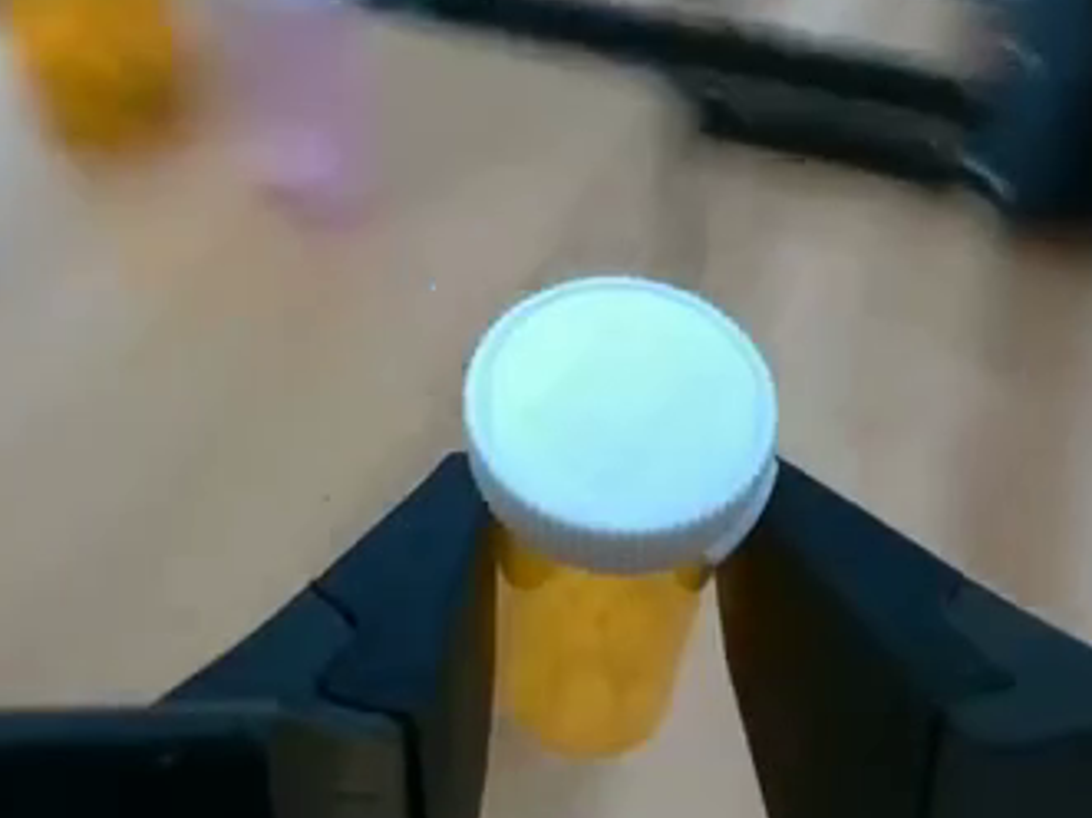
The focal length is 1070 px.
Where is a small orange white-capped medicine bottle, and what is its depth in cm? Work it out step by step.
Pixel: (615, 371)
Edge pixels: (502, 528), (767, 494)
Size in the image = sqrt((767 - 502)^2 + (528 - 494)^2) = 267 px
Actual size ≈ 2.1 cm
Distance from the camera = focal length * actual size / size in the image = 1070 * 2.1 / 267 = 8.4 cm
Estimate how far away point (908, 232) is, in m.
0.45
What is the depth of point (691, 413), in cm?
8.6
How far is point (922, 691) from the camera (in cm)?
6.1
